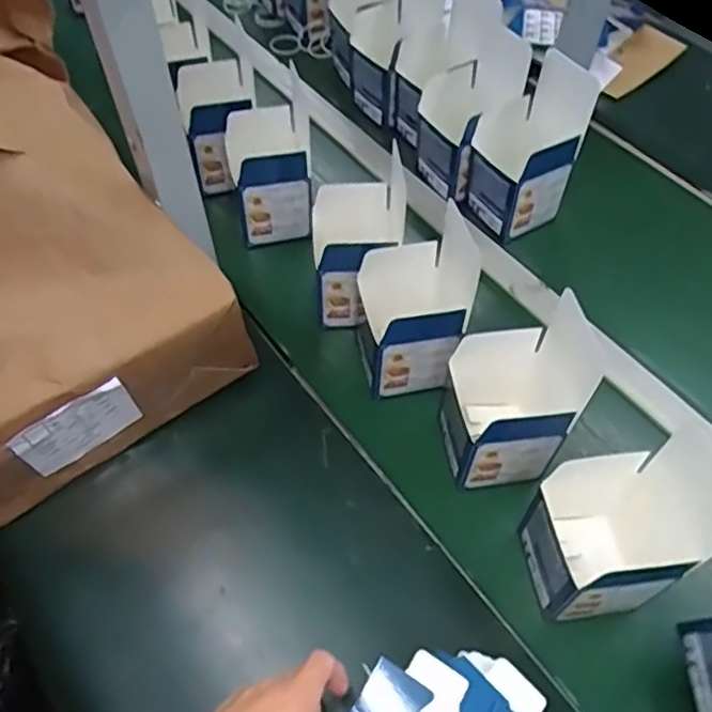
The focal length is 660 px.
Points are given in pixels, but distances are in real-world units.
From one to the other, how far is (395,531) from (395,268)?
0.778ft

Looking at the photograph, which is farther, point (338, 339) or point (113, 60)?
point (338, 339)

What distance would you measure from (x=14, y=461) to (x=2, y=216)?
22.8 centimetres

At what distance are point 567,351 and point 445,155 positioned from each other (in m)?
0.31

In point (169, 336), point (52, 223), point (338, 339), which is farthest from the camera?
point (338, 339)

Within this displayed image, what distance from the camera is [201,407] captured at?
0.64m

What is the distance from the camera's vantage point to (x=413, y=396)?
2.116ft

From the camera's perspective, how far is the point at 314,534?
22.73 inches

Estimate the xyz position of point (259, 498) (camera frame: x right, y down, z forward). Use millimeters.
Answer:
(-88, 130, 601)

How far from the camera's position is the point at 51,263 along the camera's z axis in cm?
61.5

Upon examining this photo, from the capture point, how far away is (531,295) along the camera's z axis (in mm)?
728

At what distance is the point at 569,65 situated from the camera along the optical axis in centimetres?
66.4

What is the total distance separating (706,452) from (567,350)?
0.556 feet

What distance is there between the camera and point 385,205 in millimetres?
664

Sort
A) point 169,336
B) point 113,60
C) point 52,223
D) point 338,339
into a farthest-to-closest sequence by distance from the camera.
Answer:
point 338,339, point 52,223, point 169,336, point 113,60

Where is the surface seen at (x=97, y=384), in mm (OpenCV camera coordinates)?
(-208, 23, 532)

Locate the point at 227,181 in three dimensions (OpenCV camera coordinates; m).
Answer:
(-0.150, -0.203, 0.767)

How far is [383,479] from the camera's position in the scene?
59.8cm

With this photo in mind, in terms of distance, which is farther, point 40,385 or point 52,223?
point 52,223

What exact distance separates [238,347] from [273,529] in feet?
0.55

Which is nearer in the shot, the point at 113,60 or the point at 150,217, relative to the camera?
the point at 113,60

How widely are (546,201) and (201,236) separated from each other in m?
0.38

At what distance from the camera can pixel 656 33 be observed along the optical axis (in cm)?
92.9
